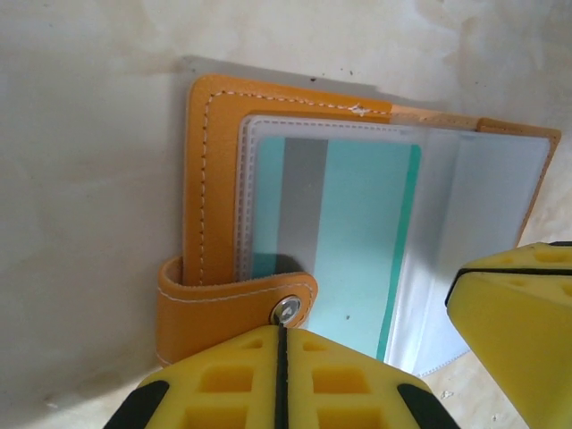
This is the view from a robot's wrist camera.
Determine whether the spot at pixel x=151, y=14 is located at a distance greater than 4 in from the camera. No.
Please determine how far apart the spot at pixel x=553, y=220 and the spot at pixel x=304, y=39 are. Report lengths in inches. 7.3 in or so.
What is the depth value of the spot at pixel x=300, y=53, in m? 0.088 m from the camera.
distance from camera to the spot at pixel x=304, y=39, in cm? Maybe 8.8 cm.
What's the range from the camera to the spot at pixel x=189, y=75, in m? 0.076 m or so.
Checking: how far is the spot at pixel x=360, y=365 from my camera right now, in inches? It's roughly 2.8 in from the lens.
